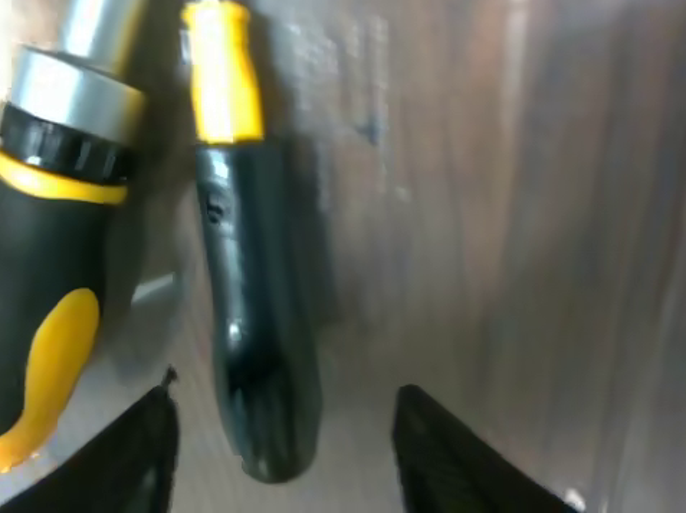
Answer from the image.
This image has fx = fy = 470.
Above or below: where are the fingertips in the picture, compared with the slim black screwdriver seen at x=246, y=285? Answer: Below.
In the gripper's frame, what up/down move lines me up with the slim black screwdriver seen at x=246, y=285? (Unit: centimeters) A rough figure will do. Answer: 3 cm up.
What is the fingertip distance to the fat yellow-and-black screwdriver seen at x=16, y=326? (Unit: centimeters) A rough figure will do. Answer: 5 cm.
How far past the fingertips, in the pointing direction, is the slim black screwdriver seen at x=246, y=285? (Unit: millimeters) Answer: 8 mm.
